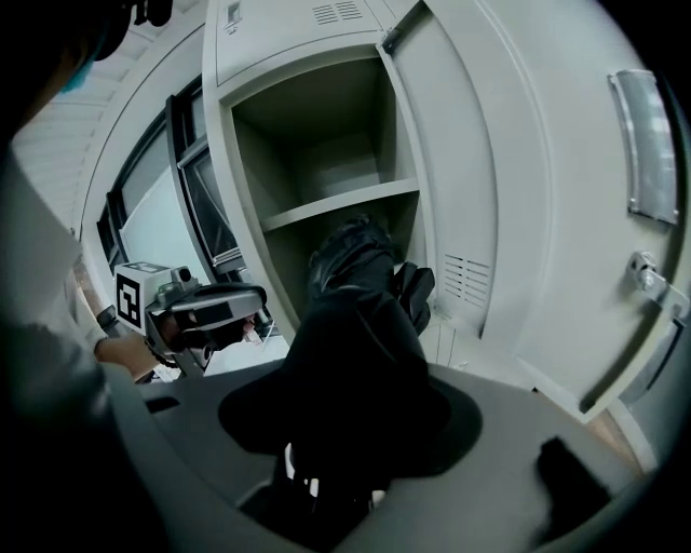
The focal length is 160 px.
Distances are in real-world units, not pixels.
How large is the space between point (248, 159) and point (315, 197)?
0.328 meters

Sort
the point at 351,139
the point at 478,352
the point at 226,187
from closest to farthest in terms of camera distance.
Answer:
1. the point at 226,187
2. the point at 478,352
3. the point at 351,139

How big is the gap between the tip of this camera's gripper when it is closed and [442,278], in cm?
19.7

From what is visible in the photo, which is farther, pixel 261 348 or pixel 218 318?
pixel 261 348

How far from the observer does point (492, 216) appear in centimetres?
12.1

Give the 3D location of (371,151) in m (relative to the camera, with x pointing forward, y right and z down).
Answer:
(0.488, 0.088, -0.437)

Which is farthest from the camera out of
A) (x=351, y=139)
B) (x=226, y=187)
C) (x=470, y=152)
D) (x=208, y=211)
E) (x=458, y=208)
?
(x=208, y=211)

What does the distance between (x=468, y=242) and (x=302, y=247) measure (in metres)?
0.427

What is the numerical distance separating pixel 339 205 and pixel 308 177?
0.407 metres

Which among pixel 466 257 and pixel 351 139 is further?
pixel 351 139

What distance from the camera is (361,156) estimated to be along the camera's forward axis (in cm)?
49.8

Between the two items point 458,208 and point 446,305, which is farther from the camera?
point 446,305

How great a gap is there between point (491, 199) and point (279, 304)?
0.313m

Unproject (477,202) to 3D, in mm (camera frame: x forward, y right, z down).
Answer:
(132, 133, -75)

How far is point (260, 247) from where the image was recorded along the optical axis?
0.762 feet

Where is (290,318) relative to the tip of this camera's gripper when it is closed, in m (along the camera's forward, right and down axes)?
(0.175, -0.094, 0.022)

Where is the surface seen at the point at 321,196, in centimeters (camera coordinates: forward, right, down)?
(56.7, -9.6, -29.9)

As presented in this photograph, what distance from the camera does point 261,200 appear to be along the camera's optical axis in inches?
11.84

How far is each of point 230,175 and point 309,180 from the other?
42.2cm

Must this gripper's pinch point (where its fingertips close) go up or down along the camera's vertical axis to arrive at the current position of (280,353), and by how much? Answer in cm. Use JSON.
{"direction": "down", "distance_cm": 51.8}

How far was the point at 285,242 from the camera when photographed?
374 millimetres

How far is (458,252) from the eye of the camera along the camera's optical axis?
183mm

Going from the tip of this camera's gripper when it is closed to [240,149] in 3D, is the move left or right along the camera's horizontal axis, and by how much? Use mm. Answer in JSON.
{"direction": "left", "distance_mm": 193}

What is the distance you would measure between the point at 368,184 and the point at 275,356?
48.18 inches

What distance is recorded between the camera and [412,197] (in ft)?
0.888

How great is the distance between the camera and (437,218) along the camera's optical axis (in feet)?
0.639

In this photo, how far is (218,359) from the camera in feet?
3.712
